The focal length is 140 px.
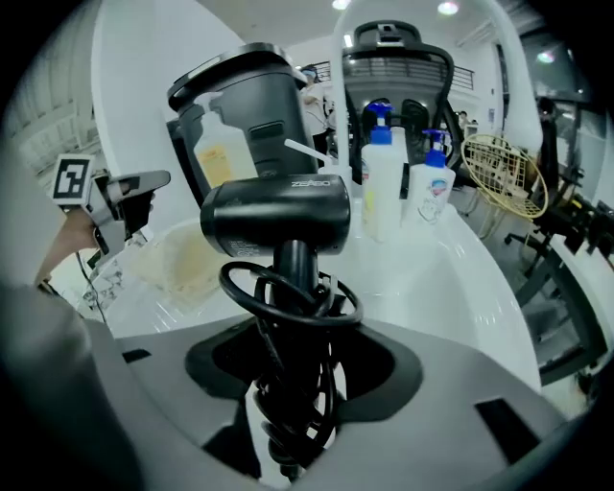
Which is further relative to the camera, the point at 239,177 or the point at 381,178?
the point at 239,177

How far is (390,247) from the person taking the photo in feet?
0.753

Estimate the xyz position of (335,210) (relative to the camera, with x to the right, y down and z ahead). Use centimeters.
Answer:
(1.9, -2.3, 9.5)

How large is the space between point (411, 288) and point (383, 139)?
10.41 inches

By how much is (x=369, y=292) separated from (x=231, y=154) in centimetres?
38.3

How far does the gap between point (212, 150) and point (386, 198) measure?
1.011 feet

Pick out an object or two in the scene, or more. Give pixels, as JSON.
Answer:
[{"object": "looped cord", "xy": [288, 288]}]

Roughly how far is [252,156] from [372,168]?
1.547 ft

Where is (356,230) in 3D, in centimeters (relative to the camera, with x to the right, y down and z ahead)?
(9.2, -2.6, 25.8)

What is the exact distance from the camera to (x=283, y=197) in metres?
0.097

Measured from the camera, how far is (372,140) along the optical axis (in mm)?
166

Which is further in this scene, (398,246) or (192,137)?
(192,137)

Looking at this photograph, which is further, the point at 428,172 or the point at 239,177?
the point at 239,177

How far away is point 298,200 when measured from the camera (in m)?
0.097

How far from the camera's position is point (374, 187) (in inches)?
7.25

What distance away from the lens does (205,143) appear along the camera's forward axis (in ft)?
0.679

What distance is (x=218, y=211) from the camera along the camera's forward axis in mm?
96

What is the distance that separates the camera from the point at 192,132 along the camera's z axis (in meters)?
0.402
